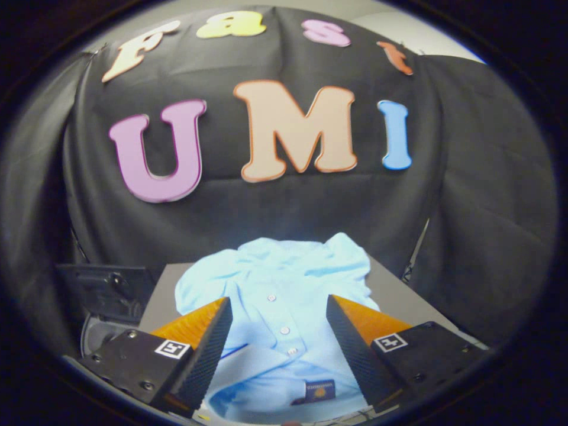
pixel of the grey table - (399,295)
